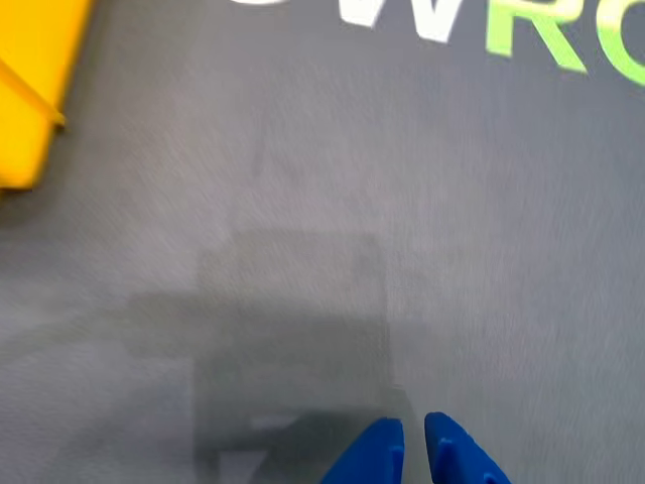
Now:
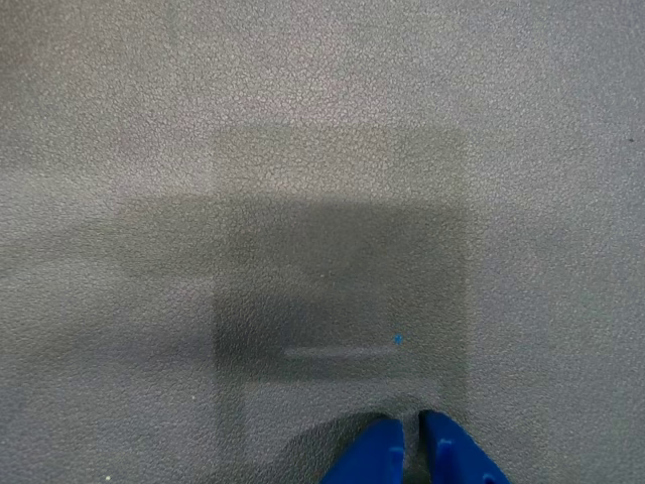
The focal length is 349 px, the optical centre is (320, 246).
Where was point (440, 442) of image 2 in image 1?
on the gripper
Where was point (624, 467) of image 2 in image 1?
out of view
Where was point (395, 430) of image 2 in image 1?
on the gripper
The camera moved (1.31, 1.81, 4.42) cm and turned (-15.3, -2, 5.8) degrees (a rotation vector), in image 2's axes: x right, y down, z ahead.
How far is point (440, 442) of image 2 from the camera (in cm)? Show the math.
Same point in image 1: it moves with the camera, so can't triangulate
Depth by eye ≈ 8.5 cm
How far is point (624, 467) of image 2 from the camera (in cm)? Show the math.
Same point in image 1: out of view, so can't triangulate
Depth by eye ≈ 10.2 cm
